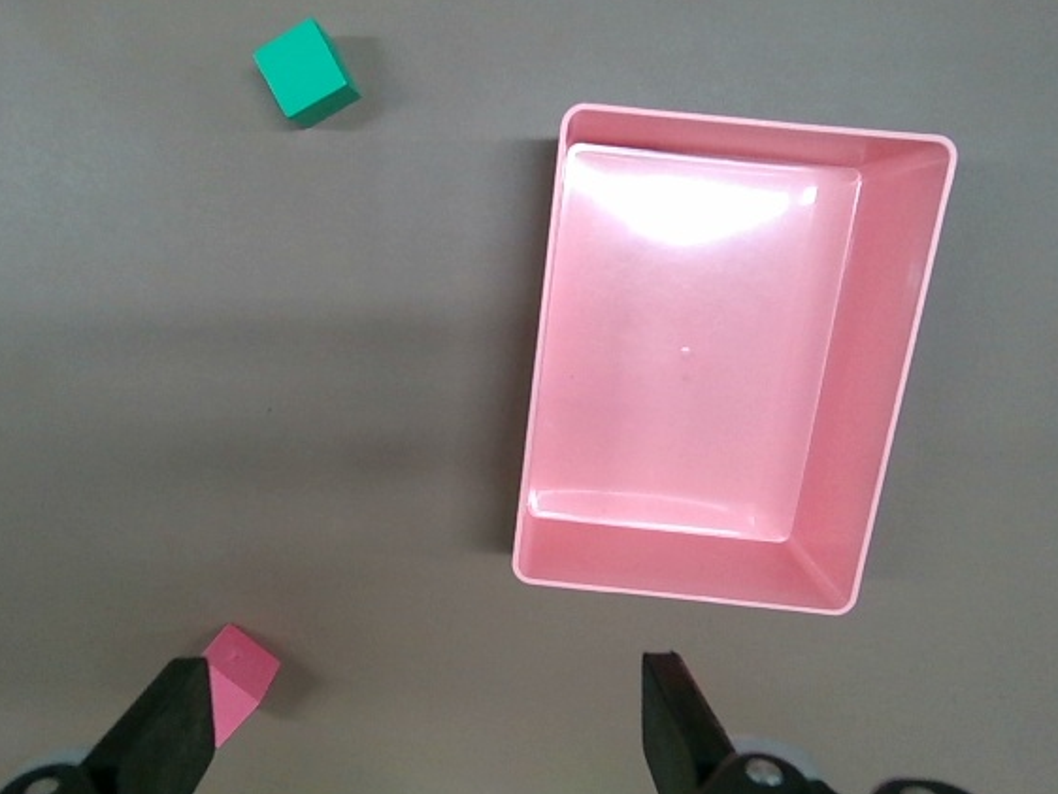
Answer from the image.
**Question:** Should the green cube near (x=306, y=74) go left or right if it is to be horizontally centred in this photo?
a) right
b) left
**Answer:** a

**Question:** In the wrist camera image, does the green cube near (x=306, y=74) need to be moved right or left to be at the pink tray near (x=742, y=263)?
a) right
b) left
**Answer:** a

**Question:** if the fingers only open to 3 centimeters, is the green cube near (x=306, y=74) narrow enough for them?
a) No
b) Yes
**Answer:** a

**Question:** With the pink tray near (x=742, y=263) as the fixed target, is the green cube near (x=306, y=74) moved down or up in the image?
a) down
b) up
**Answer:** a

